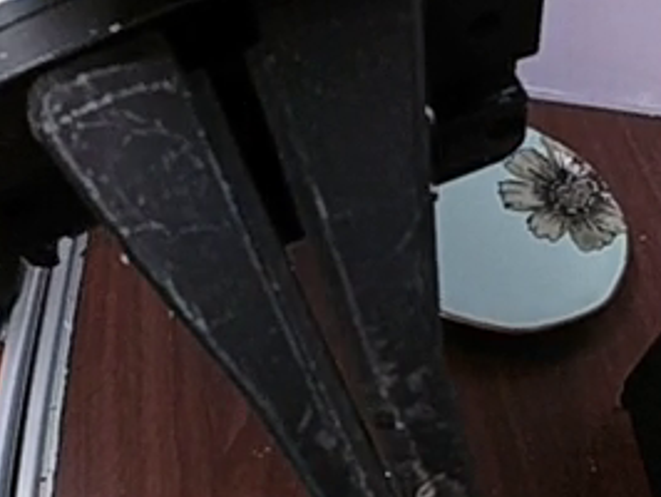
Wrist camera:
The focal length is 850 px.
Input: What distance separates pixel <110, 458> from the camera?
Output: 39.6cm or so.
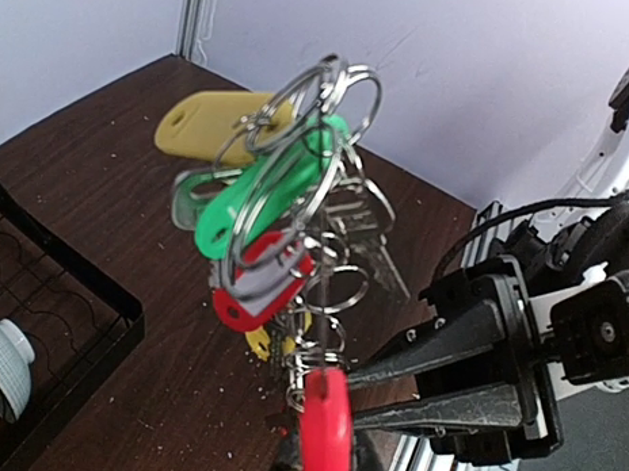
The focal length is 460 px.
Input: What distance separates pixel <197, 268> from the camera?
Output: 55.3cm or so.
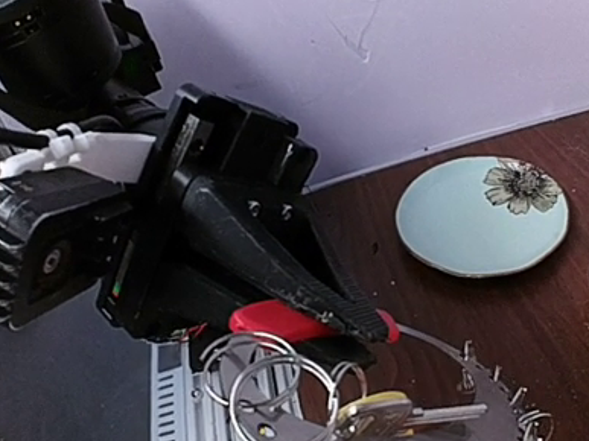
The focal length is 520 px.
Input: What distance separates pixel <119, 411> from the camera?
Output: 49.8cm or so.
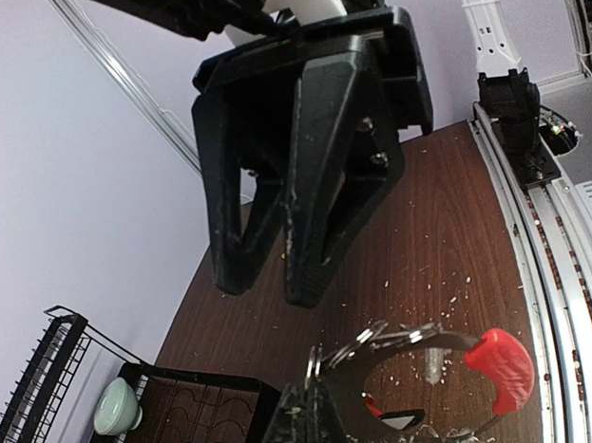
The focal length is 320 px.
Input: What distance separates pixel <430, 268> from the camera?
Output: 40.2cm or so.
